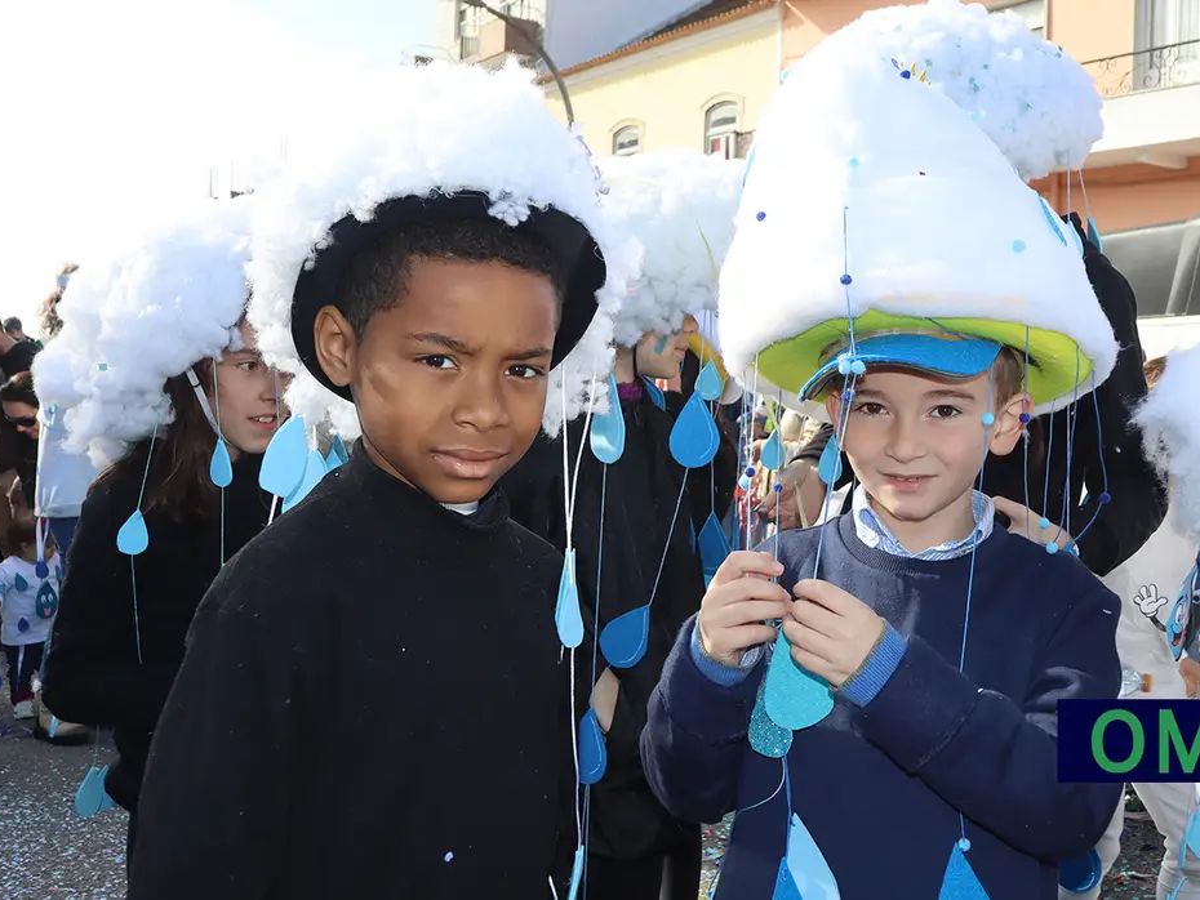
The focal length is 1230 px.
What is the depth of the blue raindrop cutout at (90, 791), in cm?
248.2
